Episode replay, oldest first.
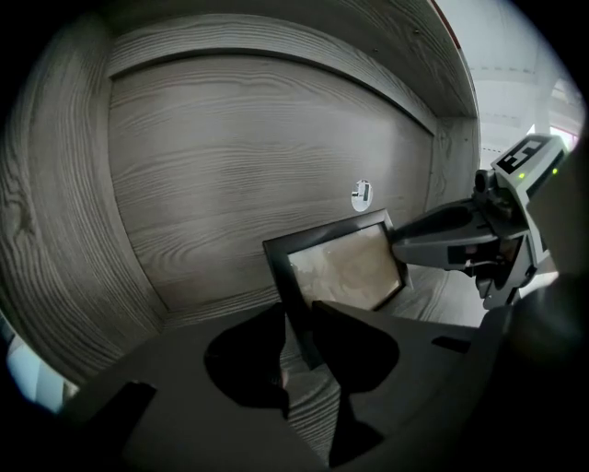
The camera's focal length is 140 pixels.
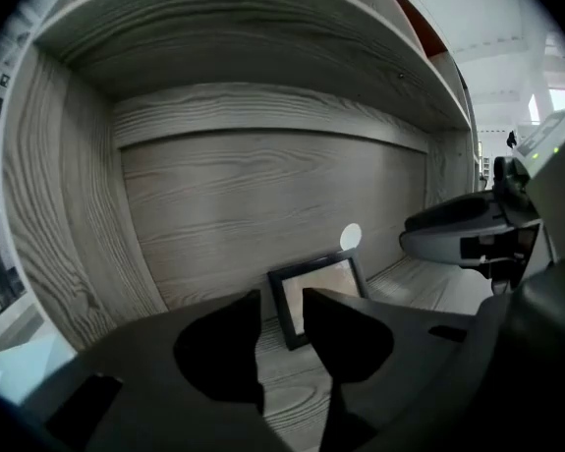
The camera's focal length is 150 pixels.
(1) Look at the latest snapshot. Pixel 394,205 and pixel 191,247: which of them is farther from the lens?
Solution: Comparing pixel 191,247 and pixel 394,205, the more distant object is pixel 394,205.
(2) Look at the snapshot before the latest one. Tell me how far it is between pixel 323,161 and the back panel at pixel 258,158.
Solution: The Euclidean distance from pixel 323,161 to the back panel at pixel 258,158 measures 0.077 meters.
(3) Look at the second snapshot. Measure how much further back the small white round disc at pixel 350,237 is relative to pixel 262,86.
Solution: The front-to-back separation from pixel 262,86 back to the small white round disc at pixel 350,237 is 0.123 meters.
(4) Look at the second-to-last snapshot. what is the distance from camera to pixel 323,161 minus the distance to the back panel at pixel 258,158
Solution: The difference in camera distance, pixel 323,161 minus the back panel at pixel 258,158, is 0.030 meters.
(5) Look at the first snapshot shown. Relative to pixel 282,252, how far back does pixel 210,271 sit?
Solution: The extra depth of pixel 210,271 over pixel 282,252 is 0.035 meters.
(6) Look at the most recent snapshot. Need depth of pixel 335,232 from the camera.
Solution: The depth of pixel 335,232 is 0.232 meters.
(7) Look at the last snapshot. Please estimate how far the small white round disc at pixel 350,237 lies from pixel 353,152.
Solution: Between the small white round disc at pixel 350,237 and pixel 353,152, the distance is 0.141 meters.
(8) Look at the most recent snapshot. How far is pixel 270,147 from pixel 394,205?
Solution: Taking depth into account, pixel 270,147 and pixel 394,205 are 0.283 meters apart.
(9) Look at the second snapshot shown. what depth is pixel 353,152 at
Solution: From the look of it, pixel 353,152 is 0.207 meters from the camera.
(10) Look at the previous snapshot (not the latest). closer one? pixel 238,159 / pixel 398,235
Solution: Between pixel 398,235 and pixel 238,159, the nearer to the camera turns out to be pixel 238,159.
